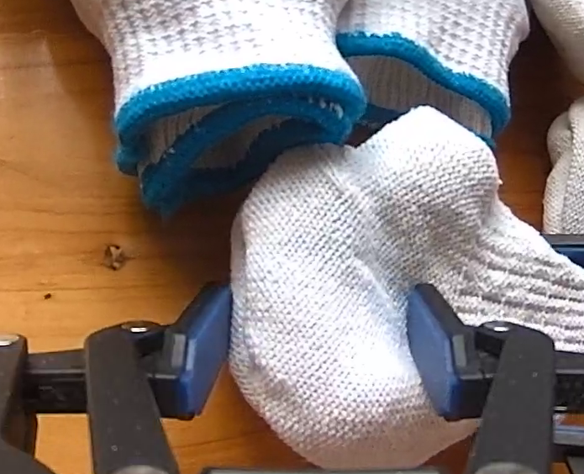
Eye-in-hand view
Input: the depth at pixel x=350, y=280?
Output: Approx. 14.3 cm.
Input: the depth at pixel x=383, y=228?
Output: Approx. 14.6 cm.
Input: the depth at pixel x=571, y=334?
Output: Approx. 16.1 cm.
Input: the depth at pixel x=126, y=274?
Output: Approx. 17.6 cm.
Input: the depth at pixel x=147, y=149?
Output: Approx. 15.9 cm.
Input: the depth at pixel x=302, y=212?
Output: Approx. 14.5 cm.
